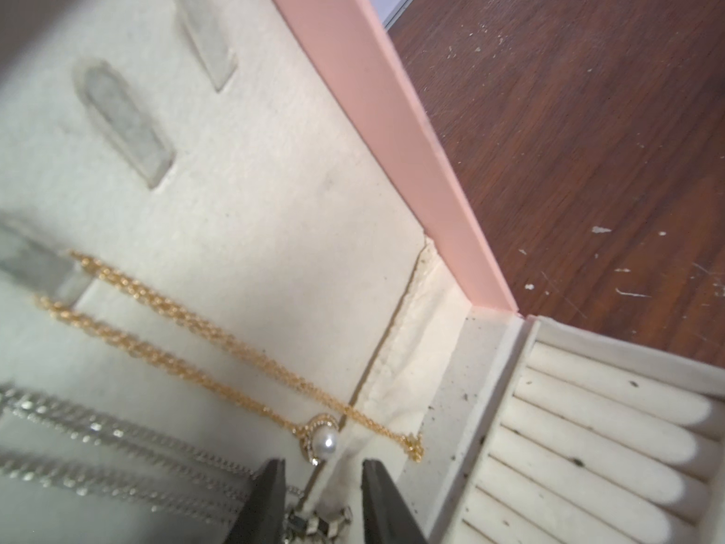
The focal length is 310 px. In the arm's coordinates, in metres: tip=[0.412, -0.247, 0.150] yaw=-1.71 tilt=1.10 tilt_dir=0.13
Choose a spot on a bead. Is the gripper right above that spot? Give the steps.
Bead: pixel (325, 434)
Where the gripper would land: (329, 460)
Offset right in the image ≈ 0.001 m
Offset up in the image ≈ 0.007 m
Image right, in the arm's axes = (cos(yaw), sin(yaw)) = (cos(-1.71), sin(-1.71)) = (-0.139, -0.990)
Image up, in the arm's axes = (-sin(yaw), cos(yaw)) = (0.990, -0.139)
Move = offset right · image right + offset up · image up = 0.001 · (-0.139, -0.990) + 0.007 · (0.990, -0.139) = (0.007, -0.002) m
New position = tip + move = (0.412, -0.247) + (0.007, -0.002) = (0.419, -0.249) m
Distance to move = √(0.007² + (-0.002)²) = 0.007 m
Lined up (within 0.02 m)? 0.007 < 0.02, so yes
